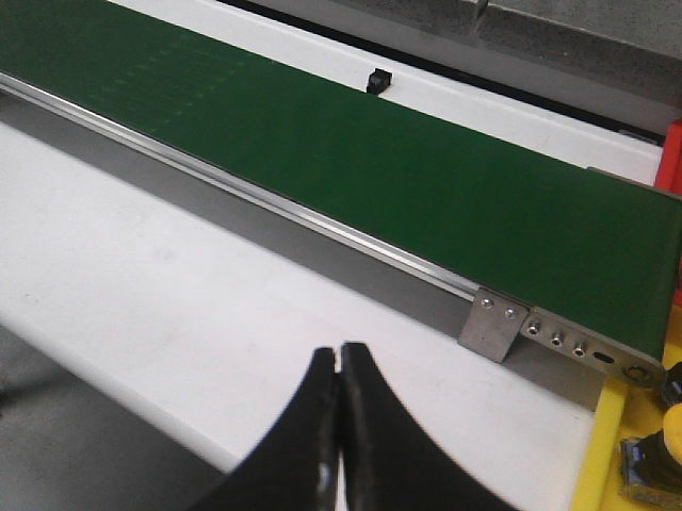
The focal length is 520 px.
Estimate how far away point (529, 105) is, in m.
0.586
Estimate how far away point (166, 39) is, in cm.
51.9
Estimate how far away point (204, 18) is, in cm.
69.6
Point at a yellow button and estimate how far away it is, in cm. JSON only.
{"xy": [674, 415], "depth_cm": 27.9}
